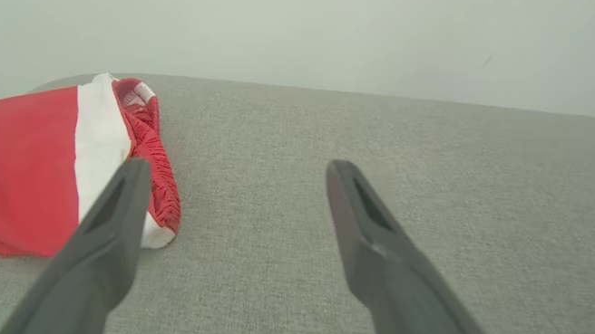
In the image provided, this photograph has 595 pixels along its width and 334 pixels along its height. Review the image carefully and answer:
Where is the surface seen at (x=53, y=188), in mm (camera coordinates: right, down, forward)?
(-144, 13, 240)

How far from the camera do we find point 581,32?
64.7 centimetres

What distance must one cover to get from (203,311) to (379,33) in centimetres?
52.2

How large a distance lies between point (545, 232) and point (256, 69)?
46.3 centimetres

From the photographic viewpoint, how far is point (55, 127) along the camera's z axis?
29.9 centimetres

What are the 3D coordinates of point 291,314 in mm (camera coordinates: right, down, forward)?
(-4, 77, 231)

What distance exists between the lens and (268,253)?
0.853 feet

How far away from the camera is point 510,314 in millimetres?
248

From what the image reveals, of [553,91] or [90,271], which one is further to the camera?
[553,91]

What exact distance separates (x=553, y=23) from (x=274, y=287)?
0.593 metres

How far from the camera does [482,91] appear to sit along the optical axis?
0.688 meters

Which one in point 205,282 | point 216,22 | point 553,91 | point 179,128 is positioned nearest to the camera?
point 205,282

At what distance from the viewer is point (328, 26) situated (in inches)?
25.06

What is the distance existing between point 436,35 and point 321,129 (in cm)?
34.2

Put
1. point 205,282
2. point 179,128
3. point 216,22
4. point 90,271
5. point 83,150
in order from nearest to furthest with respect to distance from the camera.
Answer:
1. point 90,271
2. point 205,282
3. point 83,150
4. point 179,128
5. point 216,22

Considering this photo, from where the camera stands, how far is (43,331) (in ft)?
0.196

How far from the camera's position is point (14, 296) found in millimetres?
216

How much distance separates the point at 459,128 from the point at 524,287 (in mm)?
190

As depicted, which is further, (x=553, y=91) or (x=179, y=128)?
(x=553, y=91)

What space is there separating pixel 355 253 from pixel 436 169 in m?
0.283

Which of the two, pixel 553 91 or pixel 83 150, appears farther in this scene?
pixel 553 91

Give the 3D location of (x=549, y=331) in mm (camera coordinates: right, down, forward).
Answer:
(127, 84, 243)

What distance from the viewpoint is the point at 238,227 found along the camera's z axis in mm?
275
